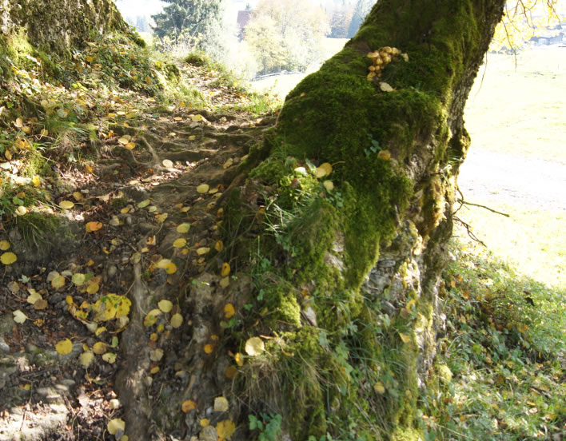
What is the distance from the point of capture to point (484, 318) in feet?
14.3

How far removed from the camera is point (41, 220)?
8.13 ft

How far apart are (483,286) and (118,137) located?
187 inches

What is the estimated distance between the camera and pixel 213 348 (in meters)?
2.01

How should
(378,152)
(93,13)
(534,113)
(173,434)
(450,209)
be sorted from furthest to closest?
(534,113), (93,13), (450,209), (378,152), (173,434)

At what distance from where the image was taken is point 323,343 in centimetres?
190

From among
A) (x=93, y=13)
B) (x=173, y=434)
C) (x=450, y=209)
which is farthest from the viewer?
(x=93, y=13)

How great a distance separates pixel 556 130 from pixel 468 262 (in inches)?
677

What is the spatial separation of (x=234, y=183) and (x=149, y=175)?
1019mm

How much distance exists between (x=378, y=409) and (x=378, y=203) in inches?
49.3

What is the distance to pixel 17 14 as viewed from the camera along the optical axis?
3617 mm

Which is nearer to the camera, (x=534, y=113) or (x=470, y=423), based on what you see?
(x=470, y=423)

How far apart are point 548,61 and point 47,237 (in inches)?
1688

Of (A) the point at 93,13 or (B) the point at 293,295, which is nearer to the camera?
(B) the point at 293,295

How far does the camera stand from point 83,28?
16.1 feet

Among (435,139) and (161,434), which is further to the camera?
(435,139)

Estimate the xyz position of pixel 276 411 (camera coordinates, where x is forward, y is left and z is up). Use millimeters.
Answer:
(1782, 33, -937)

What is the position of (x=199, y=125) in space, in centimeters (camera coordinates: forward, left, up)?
(413, 95, 108)

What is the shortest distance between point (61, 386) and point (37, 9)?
13.0 ft

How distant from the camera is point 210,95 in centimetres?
610

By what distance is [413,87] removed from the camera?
2.63 metres

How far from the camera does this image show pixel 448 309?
3.92m

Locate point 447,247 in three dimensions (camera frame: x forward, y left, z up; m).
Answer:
(3.52, -1.59, -0.26)
